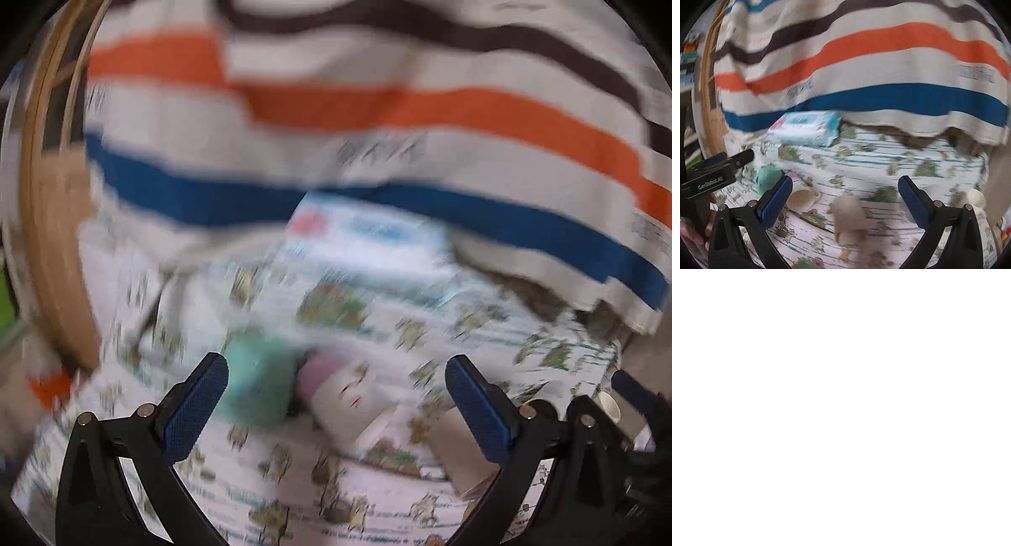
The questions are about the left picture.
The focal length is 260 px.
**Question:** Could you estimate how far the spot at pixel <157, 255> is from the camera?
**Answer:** The spot at pixel <157, 255> sits about 247 millimeters away.

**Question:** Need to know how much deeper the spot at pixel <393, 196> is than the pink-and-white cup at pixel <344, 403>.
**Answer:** The gap is 86 millimeters.

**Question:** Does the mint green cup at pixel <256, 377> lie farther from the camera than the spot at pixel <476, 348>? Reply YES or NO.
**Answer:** NO

